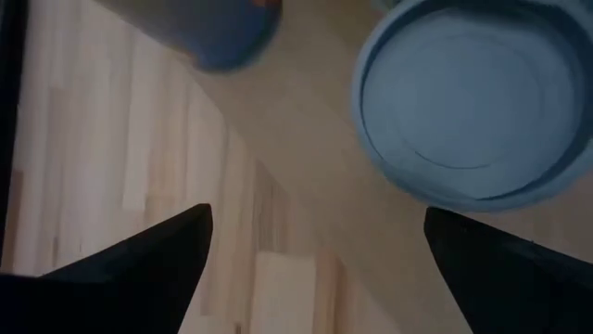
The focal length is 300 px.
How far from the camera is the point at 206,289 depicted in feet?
0.701

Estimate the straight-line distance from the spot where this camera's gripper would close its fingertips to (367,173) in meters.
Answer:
0.046

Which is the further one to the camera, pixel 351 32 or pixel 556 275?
pixel 351 32

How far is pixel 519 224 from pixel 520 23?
0.079m

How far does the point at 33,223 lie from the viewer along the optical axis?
0.264 m

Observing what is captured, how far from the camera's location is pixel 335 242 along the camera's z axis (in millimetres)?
147

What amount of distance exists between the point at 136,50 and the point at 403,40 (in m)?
0.225

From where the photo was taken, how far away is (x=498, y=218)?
12.8 centimetres

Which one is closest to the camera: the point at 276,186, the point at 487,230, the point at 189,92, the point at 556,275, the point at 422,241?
the point at 556,275

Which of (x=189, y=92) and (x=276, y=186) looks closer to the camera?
(x=276, y=186)

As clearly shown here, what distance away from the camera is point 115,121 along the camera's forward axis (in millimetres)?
247

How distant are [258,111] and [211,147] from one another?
73 millimetres

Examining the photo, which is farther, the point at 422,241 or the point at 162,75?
the point at 162,75

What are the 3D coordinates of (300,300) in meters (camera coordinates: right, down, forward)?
(0.001, 0.084, 0.194)

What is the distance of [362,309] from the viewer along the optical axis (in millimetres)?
183

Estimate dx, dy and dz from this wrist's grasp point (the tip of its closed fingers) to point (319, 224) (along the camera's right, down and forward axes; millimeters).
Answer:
(0, 8, 40)

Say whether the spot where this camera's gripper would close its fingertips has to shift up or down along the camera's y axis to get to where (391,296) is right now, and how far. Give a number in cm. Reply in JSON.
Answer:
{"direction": "down", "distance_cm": 3.9}

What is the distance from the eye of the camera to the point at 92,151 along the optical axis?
0.825ft

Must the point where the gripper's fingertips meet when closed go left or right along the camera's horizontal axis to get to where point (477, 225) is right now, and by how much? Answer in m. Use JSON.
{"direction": "right", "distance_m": 0.042}

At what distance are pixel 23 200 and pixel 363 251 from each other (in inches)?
12.12

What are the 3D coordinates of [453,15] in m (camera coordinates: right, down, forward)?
(0.055, -0.055, 0.105)

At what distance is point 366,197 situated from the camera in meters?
0.144

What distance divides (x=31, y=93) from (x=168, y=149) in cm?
16.6

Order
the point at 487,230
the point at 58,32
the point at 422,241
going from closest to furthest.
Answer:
1. the point at 487,230
2. the point at 422,241
3. the point at 58,32

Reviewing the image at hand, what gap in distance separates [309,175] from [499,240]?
9.0cm

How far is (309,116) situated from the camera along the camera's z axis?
0.155 metres

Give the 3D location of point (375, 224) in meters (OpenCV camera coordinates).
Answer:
(0.037, 0.026, 0.142)
